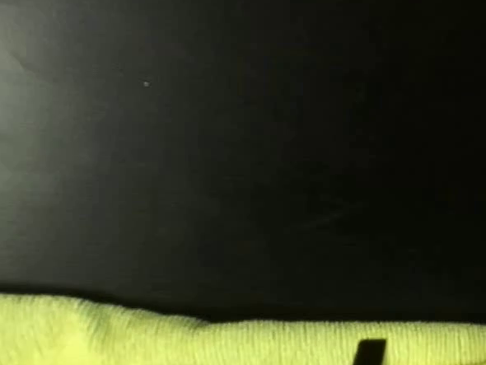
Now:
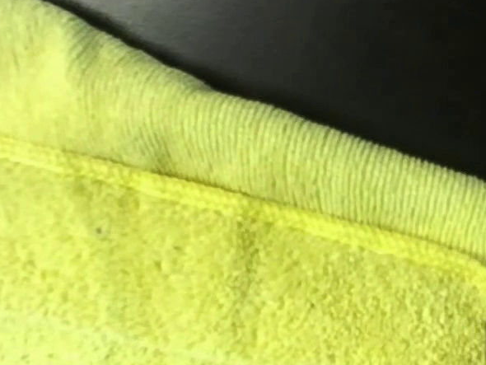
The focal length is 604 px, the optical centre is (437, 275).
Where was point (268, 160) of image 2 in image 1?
[268, 361]
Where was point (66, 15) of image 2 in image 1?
[75, 301]
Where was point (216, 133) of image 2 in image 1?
[220, 353]
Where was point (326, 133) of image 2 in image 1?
[304, 328]
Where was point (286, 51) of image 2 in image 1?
[256, 278]
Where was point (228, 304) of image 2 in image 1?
out of view
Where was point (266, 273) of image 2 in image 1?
out of view
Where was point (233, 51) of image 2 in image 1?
[215, 289]
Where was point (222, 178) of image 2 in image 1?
out of view
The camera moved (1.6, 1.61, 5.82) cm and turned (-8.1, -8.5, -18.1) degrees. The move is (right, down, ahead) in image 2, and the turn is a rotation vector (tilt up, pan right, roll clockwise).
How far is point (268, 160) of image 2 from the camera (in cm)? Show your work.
Match in image 1: (268, 361)
Lens distortion: small
Corrected for the turn = (268, 361) rotated by (8.1, 8.5, 18.1) degrees = (356, 234)
Disparity in x = 356 - 268 = 88 px
Pixels from centre = 356 - 437 = -81 px
Depth = (focal length * move right - pixels from centre * move ahead) / disparity = (604 * 1.6 - (-81) * 5.82) / 88 = (966.4 - (-471.42)) / 88 = 1437.82 / 88 = 16.3 cm
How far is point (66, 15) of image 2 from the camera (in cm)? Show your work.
Match in image 1: (75, 301)
Lens distortion: small
Corrected for the turn = (75, 301) rotated by (8.1, 8.5, 18.1) degrees = (204, 124)
Disparity in x = 204 - 66 = 138 px
Pixels from centre = 204 - 437 = -233 px
Depth = (focal length * move right - pixels from centre * move ahead) / disparity = (604 * 1.6 - (-233) * 5.82) / 138 = (966.4 - (-1356.06)) / 138 = 2322.46 / 138 = 16.8 cm
